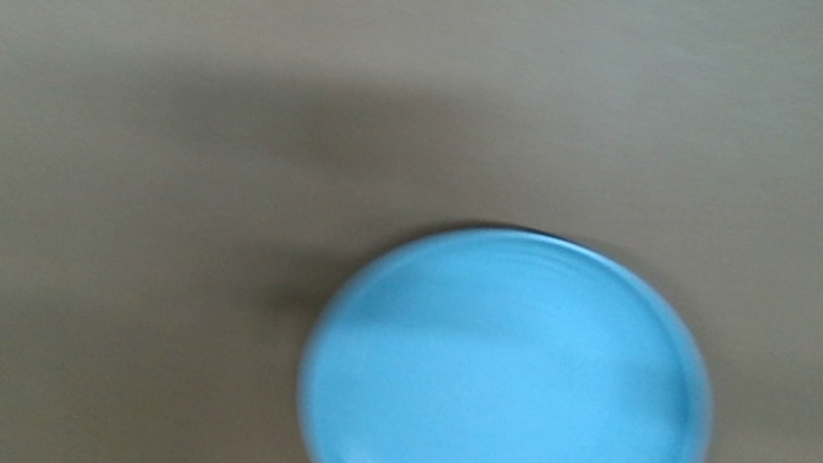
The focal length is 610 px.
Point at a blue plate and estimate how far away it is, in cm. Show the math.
Pixel: (485, 357)
Edges: (314, 459), (691, 339)
Span in pixels = sqrt((691 - 314)^2 + (459 - 339)^2) = 396 px
Real span: about 19.9 cm
Distance from the camera = focal length * real span / span in pixels = 610 * 19.9 / 396 = 30.7 cm
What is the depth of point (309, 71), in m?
0.290
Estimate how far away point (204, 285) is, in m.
0.330
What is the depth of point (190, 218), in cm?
32.0
